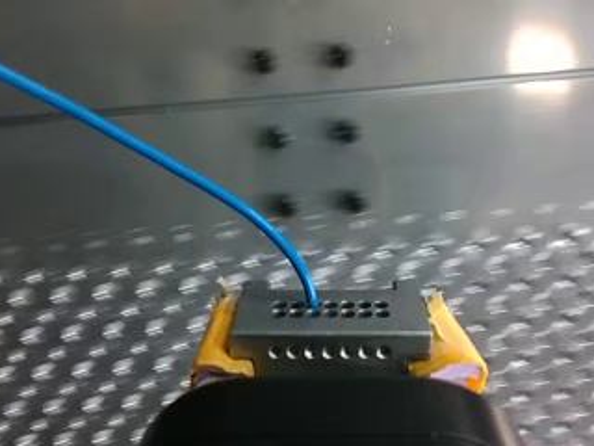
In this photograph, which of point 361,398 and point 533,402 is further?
point 533,402

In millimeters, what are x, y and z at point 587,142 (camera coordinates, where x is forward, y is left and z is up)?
(230, -121, 34)

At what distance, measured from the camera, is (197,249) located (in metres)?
0.253

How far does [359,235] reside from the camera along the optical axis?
0.247 m

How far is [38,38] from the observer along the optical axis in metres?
0.229

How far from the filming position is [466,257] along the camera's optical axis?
0.248 m

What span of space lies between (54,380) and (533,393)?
234mm

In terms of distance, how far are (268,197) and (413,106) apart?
72mm

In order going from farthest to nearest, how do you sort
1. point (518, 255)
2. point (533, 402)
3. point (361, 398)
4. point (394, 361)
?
point (533, 402) → point (518, 255) → point (394, 361) → point (361, 398)

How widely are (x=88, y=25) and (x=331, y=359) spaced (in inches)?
6.87

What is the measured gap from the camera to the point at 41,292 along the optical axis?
10.36 inches

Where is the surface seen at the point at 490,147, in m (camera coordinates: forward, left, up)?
(0.233, -0.081, 0.032)

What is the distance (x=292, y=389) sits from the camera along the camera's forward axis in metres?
0.087

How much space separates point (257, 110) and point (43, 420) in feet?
0.625

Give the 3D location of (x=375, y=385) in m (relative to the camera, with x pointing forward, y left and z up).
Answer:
(0.087, -0.012, -0.026)

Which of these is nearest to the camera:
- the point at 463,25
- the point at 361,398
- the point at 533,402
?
the point at 361,398

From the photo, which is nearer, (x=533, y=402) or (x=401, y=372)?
(x=401, y=372)

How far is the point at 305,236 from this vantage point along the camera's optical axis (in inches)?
9.78

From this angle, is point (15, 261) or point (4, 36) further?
point (15, 261)

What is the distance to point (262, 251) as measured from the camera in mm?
252

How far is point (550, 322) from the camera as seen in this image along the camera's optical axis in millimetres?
256

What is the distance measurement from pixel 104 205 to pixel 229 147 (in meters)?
0.061

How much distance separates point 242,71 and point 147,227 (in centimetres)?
8.0
